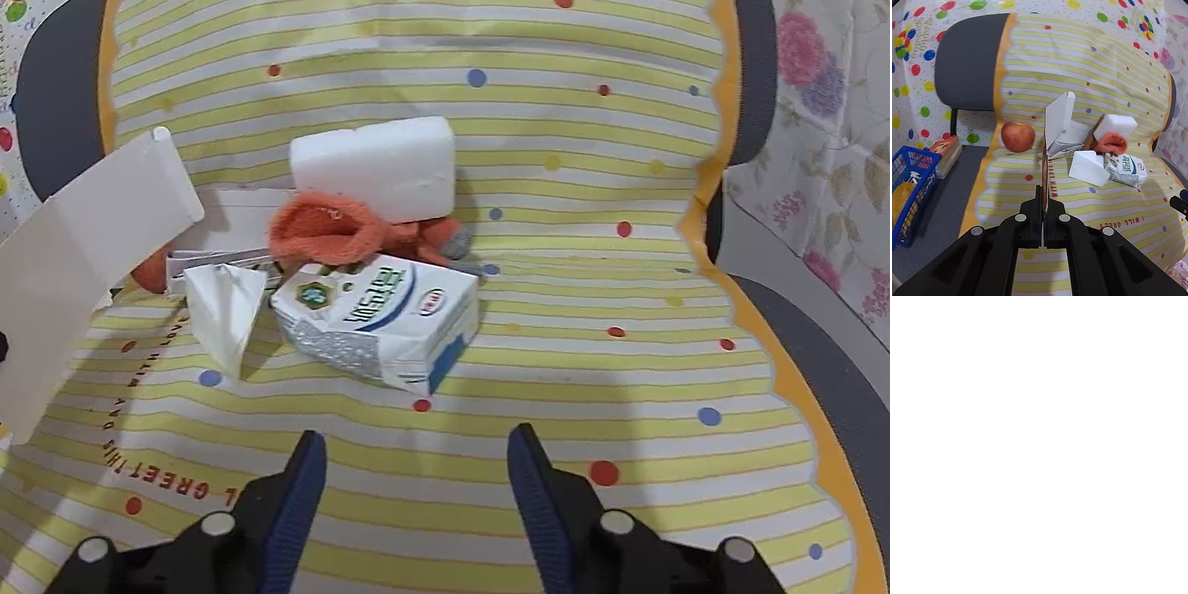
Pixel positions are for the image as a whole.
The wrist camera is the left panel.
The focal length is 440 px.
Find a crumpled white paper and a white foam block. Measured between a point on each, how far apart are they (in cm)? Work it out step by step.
Crumpled white paper: at (223, 303), depth ≈ 23.8 cm
White foam block: at (377, 171), depth ≈ 25.7 cm
Difference in the image plane ≈ 12.0 cm
Depth difference = 25.7 − 23.8 = 1.9 cm
Distance = √(difference in the image plane² + depth difference²) = √(12.0² + 1.9²) = 12.1 cm
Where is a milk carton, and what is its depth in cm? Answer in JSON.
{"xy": [381, 317], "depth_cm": 23.4}
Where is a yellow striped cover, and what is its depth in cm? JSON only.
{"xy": [487, 565], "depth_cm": 15.4}
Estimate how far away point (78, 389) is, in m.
0.25
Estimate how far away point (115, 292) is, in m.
0.39
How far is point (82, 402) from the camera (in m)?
0.24
